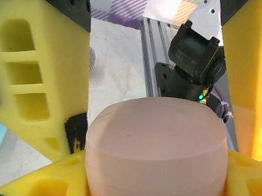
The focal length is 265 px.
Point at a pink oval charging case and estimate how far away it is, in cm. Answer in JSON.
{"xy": [156, 150], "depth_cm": 6.0}
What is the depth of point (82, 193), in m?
0.06
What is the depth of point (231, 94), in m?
0.11
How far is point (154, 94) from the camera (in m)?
0.48
